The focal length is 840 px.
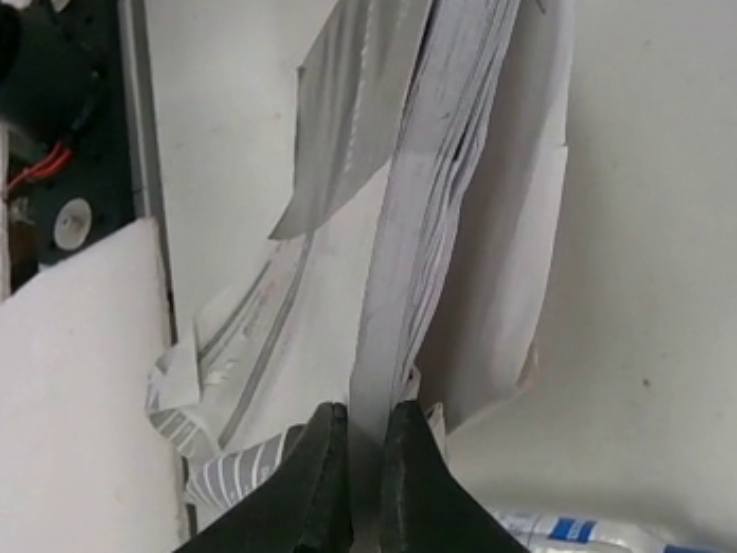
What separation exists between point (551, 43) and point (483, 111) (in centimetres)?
1.9

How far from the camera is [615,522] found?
0.273 meters

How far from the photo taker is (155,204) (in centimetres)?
46.0

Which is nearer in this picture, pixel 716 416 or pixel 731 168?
pixel 716 416

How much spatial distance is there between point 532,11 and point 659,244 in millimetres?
181

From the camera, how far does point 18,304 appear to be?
50.2 centimetres

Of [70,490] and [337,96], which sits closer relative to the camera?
[337,96]

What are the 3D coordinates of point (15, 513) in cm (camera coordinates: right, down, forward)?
(-19.1, 12.9, 45.5)

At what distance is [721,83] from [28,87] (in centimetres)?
34.8

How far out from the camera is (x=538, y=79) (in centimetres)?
14.8

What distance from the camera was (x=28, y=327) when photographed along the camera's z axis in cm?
49.1

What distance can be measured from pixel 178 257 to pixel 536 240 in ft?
1.045

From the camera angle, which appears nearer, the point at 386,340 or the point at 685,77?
the point at 386,340

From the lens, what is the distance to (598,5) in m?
0.349

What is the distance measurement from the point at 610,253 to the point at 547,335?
4.0 cm

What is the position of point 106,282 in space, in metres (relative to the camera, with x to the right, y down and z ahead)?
(-0.143, 0.004, 0.464)

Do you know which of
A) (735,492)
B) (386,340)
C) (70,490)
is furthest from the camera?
(70,490)

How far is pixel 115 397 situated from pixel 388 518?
371mm

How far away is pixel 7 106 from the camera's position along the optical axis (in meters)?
0.458

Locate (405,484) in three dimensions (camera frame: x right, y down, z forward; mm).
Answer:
(5, 26, 102)

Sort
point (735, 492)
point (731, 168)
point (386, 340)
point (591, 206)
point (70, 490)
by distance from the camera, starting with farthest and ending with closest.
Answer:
1. point (70, 490)
2. point (591, 206)
3. point (731, 168)
4. point (735, 492)
5. point (386, 340)

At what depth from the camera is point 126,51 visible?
50.4 cm

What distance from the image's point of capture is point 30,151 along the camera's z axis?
0.513 meters
